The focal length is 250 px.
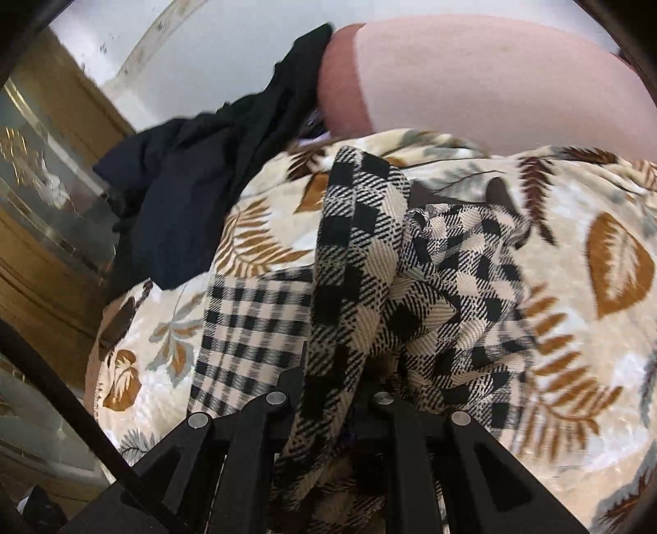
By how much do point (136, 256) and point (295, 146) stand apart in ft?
1.097

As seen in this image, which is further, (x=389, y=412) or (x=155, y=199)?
(x=155, y=199)

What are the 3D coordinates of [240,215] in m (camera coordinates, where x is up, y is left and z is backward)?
(0.103, 0.130, -0.370)

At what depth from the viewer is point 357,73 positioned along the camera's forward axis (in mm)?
285

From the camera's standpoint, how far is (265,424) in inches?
2.63

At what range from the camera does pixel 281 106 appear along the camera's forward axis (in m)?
0.349

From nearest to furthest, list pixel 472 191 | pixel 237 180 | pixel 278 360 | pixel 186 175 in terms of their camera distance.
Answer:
pixel 278 360, pixel 472 191, pixel 186 175, pixel 237 180

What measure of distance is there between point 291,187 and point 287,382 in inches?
12.41

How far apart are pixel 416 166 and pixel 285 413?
1.101 ft

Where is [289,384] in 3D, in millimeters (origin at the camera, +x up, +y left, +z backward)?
(-39, 13, -90)

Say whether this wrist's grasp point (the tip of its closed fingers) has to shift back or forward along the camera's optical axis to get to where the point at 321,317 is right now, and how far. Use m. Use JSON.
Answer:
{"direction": "back", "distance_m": 0.059}

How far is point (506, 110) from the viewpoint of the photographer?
0.725 feet

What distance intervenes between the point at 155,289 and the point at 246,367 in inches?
12.83

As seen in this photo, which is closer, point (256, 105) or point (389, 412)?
point (389, 412)

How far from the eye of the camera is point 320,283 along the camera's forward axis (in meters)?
0.071

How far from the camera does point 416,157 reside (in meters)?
0.301

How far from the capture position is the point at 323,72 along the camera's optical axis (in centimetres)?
31.5

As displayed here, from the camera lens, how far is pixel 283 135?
1.219 feet

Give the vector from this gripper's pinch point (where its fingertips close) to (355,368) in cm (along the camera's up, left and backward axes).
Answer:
(1.1, -0.8, 5.8)

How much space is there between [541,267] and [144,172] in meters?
0.605

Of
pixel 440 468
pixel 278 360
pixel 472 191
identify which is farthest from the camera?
pixel 472 191

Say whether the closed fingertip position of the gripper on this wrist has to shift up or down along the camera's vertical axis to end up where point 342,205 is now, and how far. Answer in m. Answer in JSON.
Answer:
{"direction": "up", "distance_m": 0.059}

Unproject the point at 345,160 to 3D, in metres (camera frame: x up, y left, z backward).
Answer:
(0.040, -0.007, -0.077)

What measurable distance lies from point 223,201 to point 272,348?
0.263m

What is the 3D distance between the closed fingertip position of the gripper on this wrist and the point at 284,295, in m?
0.110

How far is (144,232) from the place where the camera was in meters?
0.333

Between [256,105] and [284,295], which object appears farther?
[256,105]
